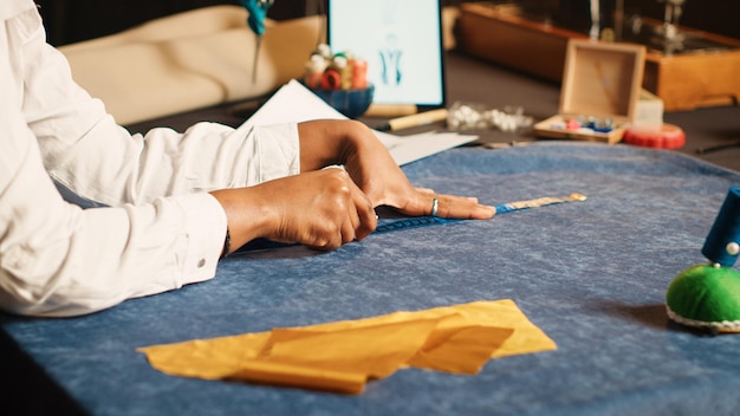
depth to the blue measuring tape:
176 centimeters
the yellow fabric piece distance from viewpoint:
141 centimeters
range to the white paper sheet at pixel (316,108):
207 centimeters
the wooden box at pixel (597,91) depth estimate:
226 centimeters
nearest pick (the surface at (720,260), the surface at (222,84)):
the surface at (720,260)
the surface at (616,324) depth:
149 centimeters
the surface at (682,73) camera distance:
237 centimeters
